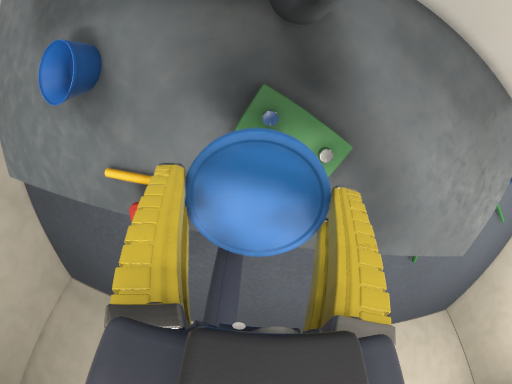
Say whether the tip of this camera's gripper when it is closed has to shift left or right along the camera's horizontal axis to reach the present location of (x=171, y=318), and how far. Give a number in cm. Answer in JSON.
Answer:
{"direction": "left", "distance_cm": 2.4}

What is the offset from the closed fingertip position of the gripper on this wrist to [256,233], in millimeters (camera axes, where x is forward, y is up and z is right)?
(11, -25, 0)

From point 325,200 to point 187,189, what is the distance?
9.5cm

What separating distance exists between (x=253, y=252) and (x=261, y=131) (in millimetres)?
99

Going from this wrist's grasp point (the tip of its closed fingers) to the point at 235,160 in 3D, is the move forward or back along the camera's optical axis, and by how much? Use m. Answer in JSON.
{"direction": "back", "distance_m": 0.020}

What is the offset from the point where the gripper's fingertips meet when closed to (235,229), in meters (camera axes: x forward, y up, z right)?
(0.009, -0.021, -0.016)

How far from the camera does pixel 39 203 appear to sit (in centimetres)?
149.5

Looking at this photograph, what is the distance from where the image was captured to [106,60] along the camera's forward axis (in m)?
0.212

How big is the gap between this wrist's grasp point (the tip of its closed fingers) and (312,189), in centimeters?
4.0

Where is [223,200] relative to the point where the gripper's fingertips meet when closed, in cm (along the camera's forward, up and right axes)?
(-0.4, 0.1, -2.3)

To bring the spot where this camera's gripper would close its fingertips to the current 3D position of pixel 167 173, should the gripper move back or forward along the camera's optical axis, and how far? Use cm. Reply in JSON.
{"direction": "back", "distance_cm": 2.8}

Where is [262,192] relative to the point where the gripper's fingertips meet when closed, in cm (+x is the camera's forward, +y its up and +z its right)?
(-0.9, 0.7, 0.4)

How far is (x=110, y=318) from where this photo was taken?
0.135ft

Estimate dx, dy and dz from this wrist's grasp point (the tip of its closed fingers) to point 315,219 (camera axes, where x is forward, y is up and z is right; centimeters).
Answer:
(0.2, -1.3, 4.3)

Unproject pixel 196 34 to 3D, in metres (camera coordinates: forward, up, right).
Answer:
(0.206, 0.203, -0.077)

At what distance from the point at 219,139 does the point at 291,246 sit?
0.326 feet

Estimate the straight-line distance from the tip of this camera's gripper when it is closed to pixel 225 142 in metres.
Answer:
0.049

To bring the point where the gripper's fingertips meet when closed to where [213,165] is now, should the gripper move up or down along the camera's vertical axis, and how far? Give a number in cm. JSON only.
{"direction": "up", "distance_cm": 2.4}

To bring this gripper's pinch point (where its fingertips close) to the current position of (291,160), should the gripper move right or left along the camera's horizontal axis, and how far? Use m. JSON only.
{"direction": "right", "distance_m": 0.021}

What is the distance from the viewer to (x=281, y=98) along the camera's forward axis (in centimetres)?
23.5
